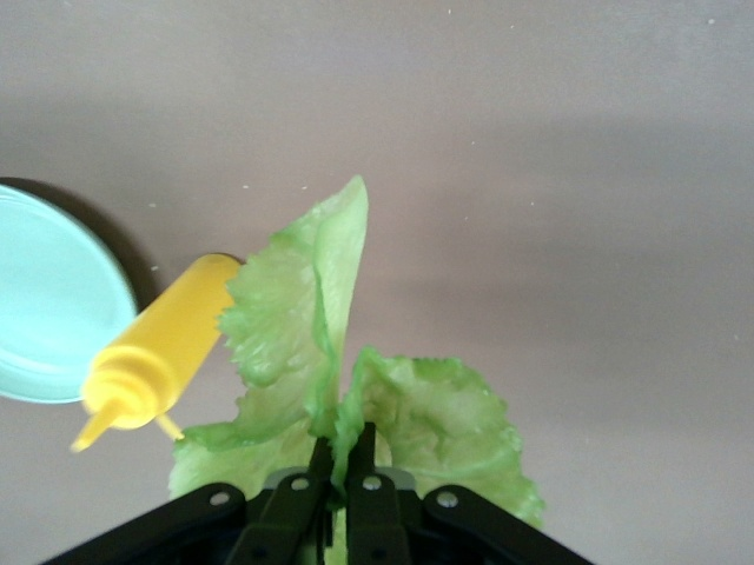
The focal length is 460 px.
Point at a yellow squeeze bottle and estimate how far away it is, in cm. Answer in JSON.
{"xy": [143, 371], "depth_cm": 23.0}
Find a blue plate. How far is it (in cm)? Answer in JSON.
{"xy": [66, 294], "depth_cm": 36.8}
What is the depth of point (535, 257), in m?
0.346
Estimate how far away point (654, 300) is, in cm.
35.9
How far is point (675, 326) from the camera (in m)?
0.369
